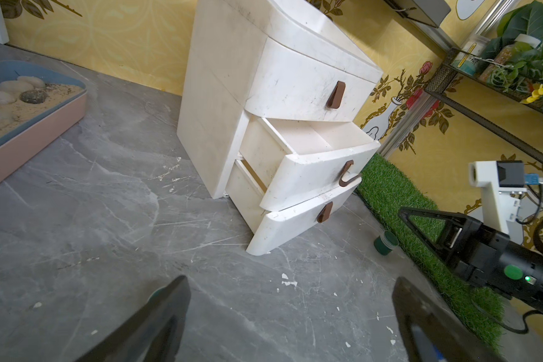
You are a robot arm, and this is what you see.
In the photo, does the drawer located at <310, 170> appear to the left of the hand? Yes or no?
No.
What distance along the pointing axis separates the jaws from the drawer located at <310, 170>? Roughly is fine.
15 cm.
